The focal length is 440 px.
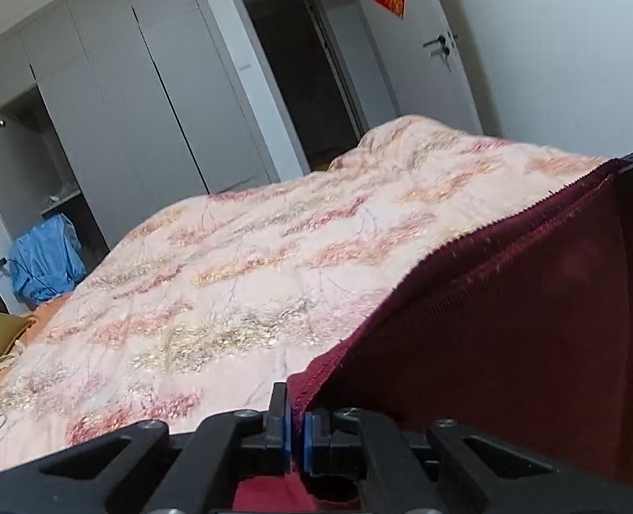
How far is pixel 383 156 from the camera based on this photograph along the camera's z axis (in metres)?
1.553

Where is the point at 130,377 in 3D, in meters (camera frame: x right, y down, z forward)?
(-0.320, 0.205, 0.687)

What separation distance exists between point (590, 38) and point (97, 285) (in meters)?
2.294

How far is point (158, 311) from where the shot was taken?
947 mm

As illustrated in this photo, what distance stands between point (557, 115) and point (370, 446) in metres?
2.481

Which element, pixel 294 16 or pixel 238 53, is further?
pixel 294 16

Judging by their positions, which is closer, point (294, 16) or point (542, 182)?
point (542, 182)

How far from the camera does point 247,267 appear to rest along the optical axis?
3.330 ft

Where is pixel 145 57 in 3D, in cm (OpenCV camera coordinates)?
(-111.9, -135.5, 256.4)

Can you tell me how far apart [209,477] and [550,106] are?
99.76 inches

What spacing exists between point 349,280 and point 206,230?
876 mm

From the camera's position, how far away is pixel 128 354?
779 mm

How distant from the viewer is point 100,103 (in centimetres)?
259.6

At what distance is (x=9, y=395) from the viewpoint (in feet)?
2.453

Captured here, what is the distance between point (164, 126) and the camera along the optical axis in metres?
2.728

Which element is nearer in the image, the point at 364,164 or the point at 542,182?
the point at 542,182

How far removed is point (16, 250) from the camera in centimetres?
226.4

